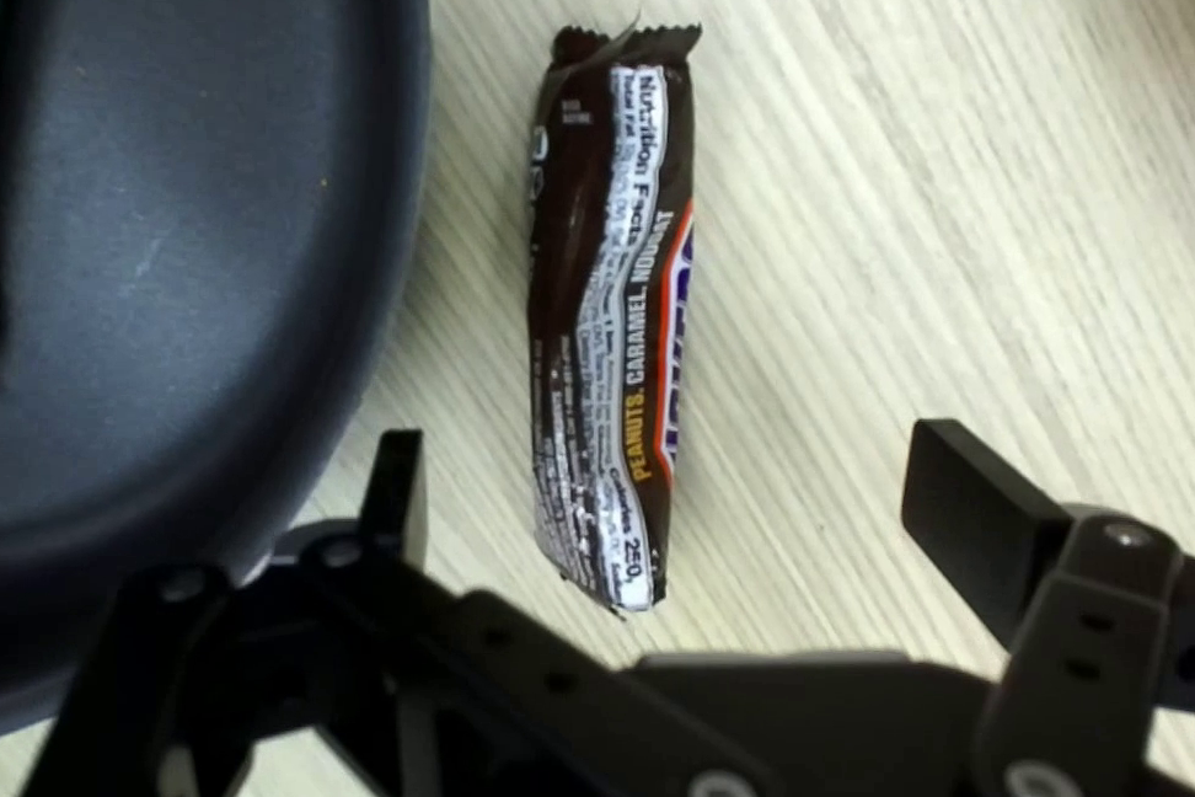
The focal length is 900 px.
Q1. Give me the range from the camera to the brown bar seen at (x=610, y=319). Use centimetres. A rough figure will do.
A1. about 19 cm

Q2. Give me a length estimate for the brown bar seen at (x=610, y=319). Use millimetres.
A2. about 117 mm

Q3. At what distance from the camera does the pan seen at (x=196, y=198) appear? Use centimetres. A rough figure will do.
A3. about 21 cm

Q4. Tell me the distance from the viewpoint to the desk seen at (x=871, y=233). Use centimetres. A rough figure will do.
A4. about 20 cm

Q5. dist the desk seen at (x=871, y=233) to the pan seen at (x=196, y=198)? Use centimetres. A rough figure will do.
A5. about 15 cm

